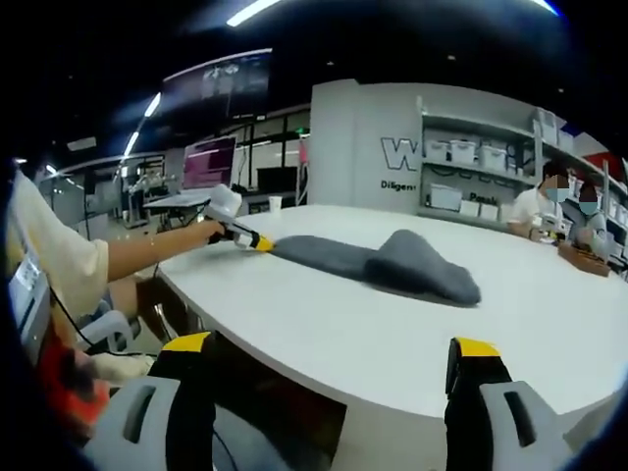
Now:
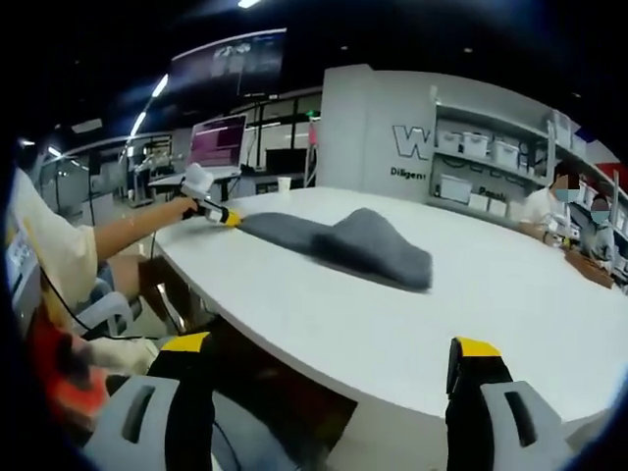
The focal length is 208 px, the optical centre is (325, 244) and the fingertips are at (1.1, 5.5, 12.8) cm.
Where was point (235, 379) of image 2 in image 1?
[235, 391]
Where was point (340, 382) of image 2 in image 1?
[338, 390]
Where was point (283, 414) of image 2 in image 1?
[281, 423]
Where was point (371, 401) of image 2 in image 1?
[365, 406]
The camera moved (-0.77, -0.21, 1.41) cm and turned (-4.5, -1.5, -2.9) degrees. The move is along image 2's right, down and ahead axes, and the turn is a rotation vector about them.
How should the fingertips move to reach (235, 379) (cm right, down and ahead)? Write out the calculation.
In image 1: (235, 391)
Lens distortion: too large to triangulate
Estimated depth ≈ 25.9 cm
Right of the camera ≈ -14.4 cm
Down from the camera ≈ 21.7 cm
From the fingertips = (right, down, depth) - fingertips = (-14.4, 21.7, 25.9) - (1.1, 5.5, 12.8) = (-15.5, 16.2, 13.1) cm
Between the fingers? no
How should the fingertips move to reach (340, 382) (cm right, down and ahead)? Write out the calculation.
In image 1: (338, 390)
Lens distortion: too large to triangulate
Estimated depth ≈ 15.7 cm
Right of the camera ≈ 1.3 cm
Down from the camera ≈ 12.4 cm
From the fingertips = (right, down, depth) - fingertips = (1.3, 12.4, 15.7) - (1.1, 5.5, 12.8) = (0.2, 6.9, 2.9) cm
Between the fingers? no
